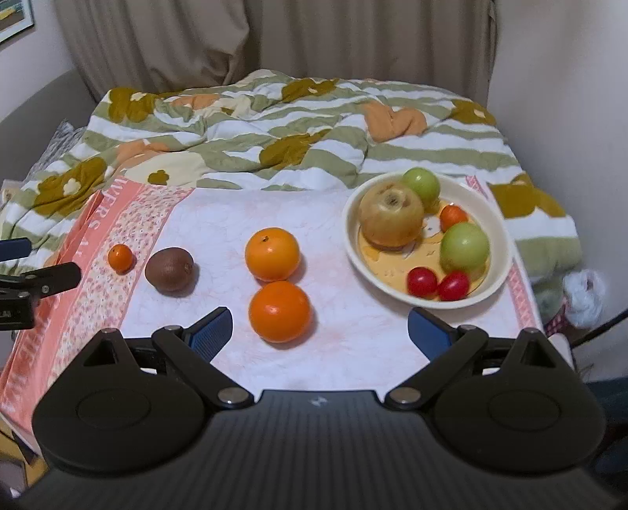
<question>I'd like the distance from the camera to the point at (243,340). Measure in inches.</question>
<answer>10.7 in</answer>
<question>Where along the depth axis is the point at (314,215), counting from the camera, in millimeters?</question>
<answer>373 mm</answer>
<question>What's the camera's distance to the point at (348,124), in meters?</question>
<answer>0.790 m</answer>
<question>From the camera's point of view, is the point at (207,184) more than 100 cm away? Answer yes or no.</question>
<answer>no</answer>
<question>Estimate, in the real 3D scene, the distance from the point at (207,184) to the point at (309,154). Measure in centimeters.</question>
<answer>28.1 cm</answer>
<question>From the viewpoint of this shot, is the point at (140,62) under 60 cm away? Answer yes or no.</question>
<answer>no</answer>
